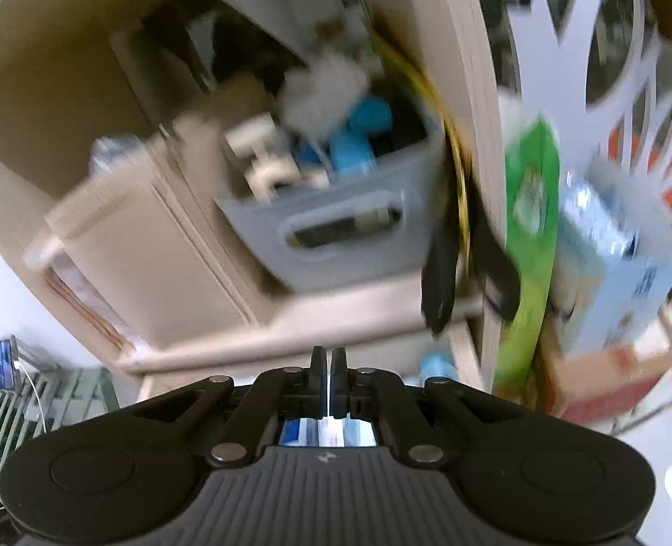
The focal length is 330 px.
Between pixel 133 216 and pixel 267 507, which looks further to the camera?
pixel 133 216

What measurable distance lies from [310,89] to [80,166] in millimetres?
292

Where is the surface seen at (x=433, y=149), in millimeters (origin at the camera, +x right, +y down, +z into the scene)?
(59, -74, 188)

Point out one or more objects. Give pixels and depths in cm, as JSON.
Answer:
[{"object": "green pack", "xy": [532, 243], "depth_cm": 30.8}]

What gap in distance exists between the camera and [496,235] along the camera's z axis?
16.8cm

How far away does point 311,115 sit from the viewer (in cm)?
31.5

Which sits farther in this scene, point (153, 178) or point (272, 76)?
point (272, 76)

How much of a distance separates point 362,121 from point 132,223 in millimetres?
223

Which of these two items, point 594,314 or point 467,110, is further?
point 594,314

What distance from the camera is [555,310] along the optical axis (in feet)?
1.346

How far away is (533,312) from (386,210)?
12.08 inches

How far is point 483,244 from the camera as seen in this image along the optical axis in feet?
0.578

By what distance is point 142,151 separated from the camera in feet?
0.577

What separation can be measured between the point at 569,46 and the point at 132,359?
744 millimetres

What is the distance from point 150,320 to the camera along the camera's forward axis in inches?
10.30

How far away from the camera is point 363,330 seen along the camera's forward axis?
25.7 cm

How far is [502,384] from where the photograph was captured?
1.779ft

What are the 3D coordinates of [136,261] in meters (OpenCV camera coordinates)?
(-0.148, -0.009, 0.218)
